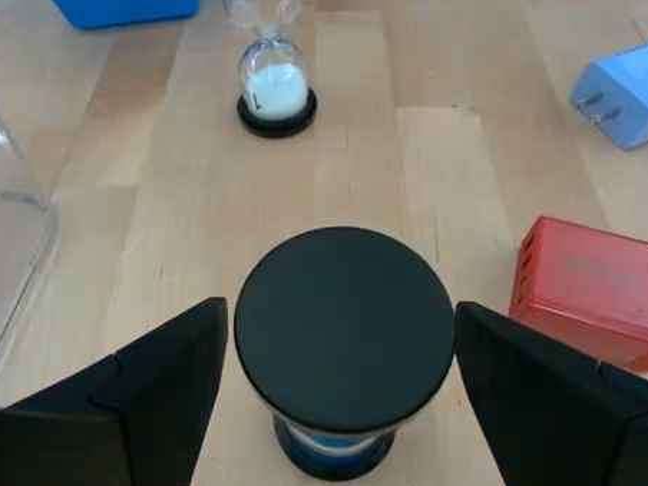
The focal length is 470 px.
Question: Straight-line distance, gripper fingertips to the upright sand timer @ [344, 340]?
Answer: Roughly 9 millimeters

